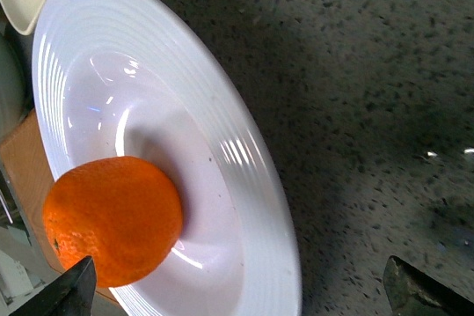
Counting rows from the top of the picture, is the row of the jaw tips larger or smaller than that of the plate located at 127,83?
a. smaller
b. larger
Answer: b
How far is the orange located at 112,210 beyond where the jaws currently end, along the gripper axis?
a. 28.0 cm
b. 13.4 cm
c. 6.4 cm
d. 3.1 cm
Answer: c
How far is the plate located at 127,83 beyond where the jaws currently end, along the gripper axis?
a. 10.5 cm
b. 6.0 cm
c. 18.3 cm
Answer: a
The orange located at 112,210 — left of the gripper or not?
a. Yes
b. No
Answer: a
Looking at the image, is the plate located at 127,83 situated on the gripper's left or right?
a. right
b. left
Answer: b
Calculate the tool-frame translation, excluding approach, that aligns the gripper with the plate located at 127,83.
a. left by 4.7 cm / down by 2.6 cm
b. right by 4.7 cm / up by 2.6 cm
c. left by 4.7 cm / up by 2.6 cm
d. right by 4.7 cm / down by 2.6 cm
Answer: c
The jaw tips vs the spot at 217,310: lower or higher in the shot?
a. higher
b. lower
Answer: a
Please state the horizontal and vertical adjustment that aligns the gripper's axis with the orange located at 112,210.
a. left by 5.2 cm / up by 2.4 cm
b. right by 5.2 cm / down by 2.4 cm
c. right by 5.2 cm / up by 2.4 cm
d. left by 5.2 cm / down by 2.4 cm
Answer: d
